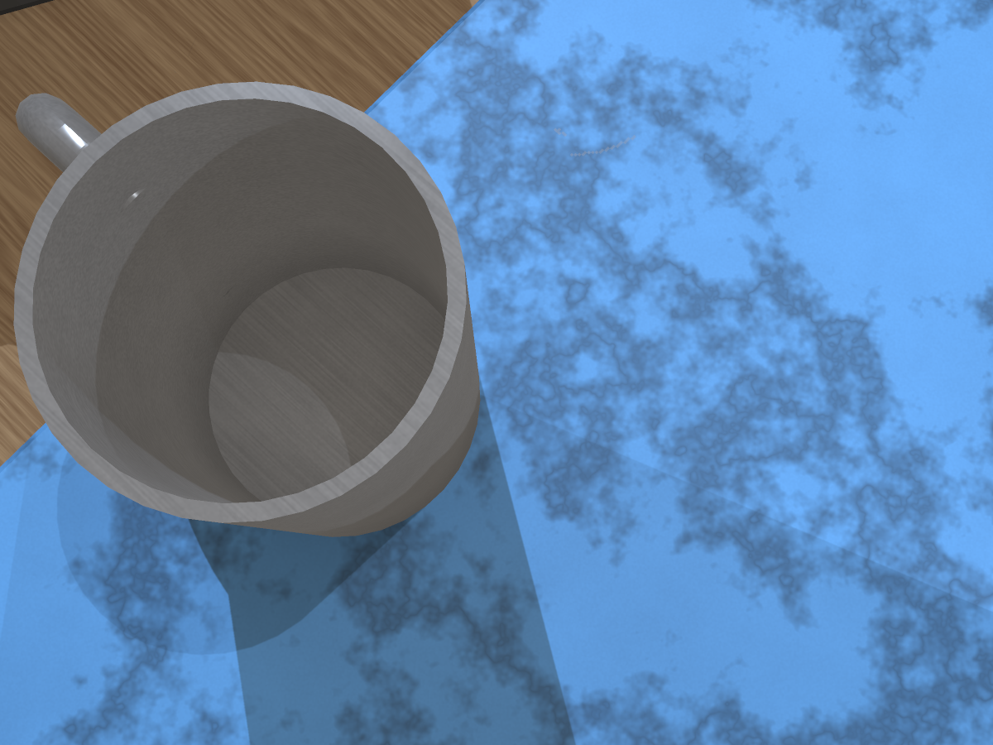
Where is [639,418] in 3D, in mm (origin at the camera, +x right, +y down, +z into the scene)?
(37, 12, 278)

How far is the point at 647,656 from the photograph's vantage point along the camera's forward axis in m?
0.267

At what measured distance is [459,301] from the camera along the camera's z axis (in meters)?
0.171

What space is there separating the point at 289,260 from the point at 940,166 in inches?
6.89

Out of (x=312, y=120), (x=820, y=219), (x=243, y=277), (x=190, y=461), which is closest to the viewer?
(x=312, y=120)

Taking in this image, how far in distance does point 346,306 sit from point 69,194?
0.109 m

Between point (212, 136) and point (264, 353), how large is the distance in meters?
0.095

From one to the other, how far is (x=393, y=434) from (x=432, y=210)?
3.7cm

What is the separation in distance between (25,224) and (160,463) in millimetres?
1187

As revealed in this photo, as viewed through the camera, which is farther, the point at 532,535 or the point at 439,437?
the point at 532,535

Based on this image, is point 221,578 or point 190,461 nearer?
point 190,461

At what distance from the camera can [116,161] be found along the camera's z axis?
0.180 m

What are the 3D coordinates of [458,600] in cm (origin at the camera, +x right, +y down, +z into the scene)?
(-1.0, 5.7, 27.0)

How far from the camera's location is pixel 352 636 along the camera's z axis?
0.881 ft

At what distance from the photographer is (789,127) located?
0.291m

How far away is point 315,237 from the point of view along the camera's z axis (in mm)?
254

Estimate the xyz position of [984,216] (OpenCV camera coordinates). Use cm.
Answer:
(13.0, -4.2, 28.6)

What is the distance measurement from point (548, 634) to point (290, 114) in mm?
147

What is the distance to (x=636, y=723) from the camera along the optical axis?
26.5cm

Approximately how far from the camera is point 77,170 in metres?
0.176

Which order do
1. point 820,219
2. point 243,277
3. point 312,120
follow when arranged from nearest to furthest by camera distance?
point 312,120
point 243,277
point 820,219

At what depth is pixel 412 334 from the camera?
0.278 meters
